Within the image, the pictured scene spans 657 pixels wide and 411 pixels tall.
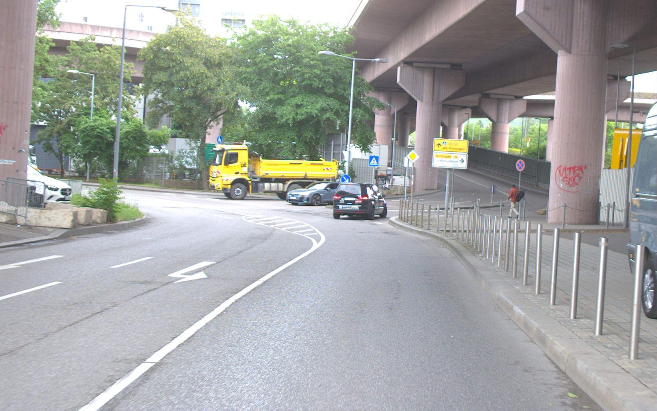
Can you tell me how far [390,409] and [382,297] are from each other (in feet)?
27.0

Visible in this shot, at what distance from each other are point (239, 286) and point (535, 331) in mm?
6047

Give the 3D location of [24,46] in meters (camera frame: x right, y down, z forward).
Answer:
(-8.92, -4.53, 34.59)

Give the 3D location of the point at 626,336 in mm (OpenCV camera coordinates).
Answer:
(2812, 1255, 11001)

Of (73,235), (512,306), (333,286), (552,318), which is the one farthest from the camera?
(73,235)

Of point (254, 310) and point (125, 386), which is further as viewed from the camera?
point (254, 310)

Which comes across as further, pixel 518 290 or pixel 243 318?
pixel 518 290

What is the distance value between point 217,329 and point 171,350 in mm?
1516

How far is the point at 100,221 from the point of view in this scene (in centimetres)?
3346

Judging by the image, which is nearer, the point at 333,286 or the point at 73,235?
the point at 333,286

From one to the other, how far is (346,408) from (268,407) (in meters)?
0.53

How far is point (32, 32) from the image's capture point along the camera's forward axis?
34731mm

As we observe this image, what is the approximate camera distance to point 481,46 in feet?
257

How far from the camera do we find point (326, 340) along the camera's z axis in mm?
11301

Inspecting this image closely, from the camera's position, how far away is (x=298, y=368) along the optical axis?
966 cm

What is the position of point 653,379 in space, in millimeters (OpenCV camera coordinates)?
(2345, 1265, 8396)

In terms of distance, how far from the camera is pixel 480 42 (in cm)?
7550

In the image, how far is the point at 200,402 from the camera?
806 centimetres

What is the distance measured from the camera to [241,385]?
882 centimetres

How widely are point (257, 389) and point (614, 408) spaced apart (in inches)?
101

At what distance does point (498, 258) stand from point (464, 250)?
5.41m

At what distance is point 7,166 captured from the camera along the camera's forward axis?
1360 inches

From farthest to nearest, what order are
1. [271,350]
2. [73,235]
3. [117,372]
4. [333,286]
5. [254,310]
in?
[73,235], [333,286], [254,310], [271,350], [117,372]
